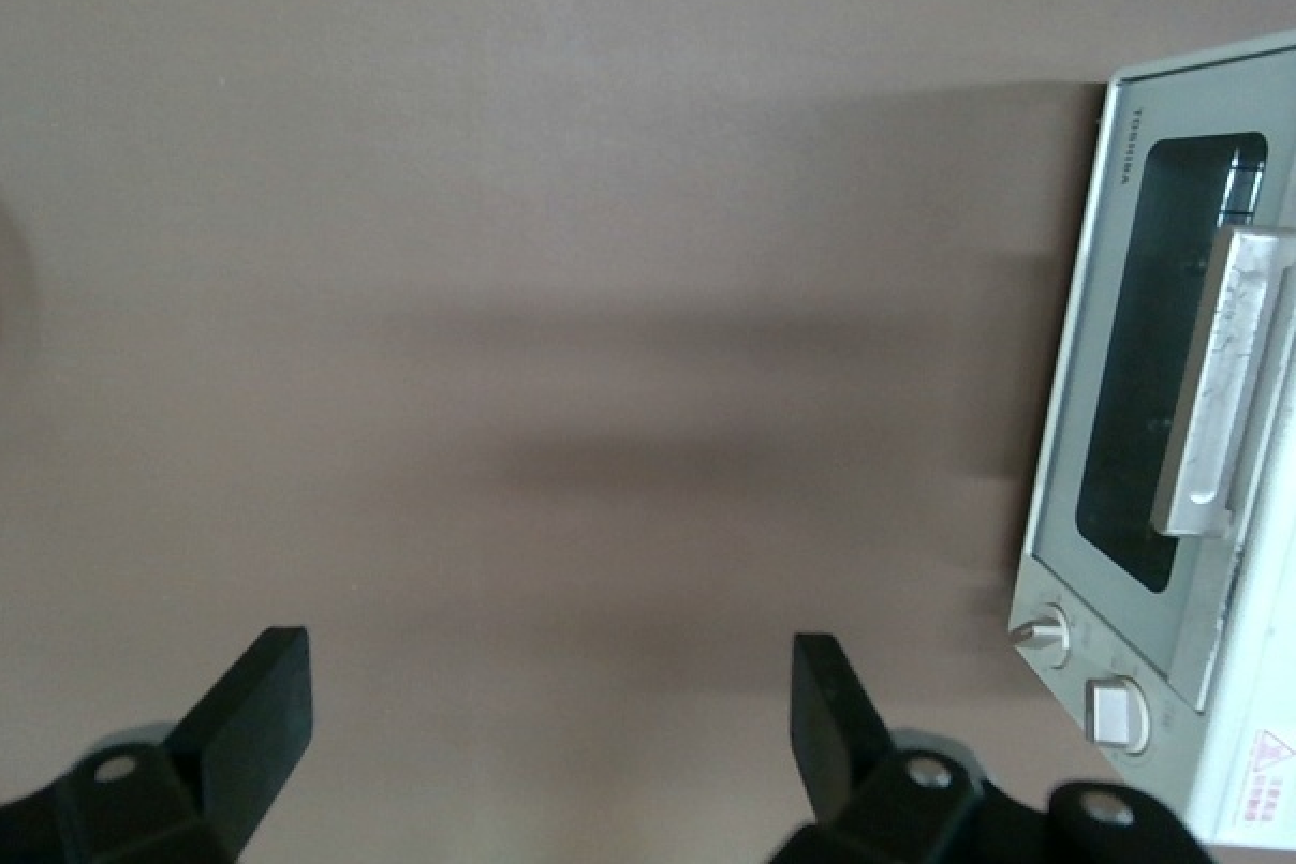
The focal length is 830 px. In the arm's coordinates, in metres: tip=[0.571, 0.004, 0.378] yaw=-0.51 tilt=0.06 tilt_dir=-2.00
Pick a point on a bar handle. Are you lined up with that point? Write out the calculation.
Bar handle: pixel (1221, 382)
Where the gripper would land: (603, 322)
Offset right in the image ≈ 0.261 m
Offset up in the image ≈ 0.000 m
Image right, in the arm's axes = (cos(yaw), sin(yaw)) = (cos(-0.51), sin(-0.51)) = (0.873, -0.488)
Image up, in the arm's axes = (-sin(yaw), cos(yaw)) = (0.488, 0.873)
Move = offset right · image right + offset up · image up = 0.261 · (0.873, -0.488) + 0.000 · (0.488, 0.873) = (0.228, -0.127) m
New position = tip + move = (0.571, 0.004) + (0.228, -0.127) = (0.799, -0.123) m
Distance to move = √(0.228² + (-0.127)²) = 0.261 m
Lined up (within 0.02 m)? 0.261 ≥ 0.02, so no
